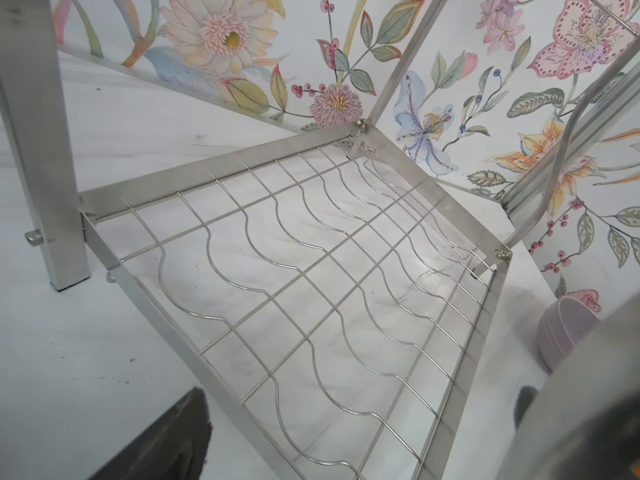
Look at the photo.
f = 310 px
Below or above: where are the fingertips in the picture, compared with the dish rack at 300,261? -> below
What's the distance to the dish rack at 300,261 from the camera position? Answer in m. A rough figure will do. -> 0.33
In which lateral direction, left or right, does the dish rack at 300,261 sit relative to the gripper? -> left
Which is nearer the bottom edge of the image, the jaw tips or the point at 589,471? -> the point at 589,471
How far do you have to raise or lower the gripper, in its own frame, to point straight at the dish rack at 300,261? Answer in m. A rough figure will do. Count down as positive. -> 0.09
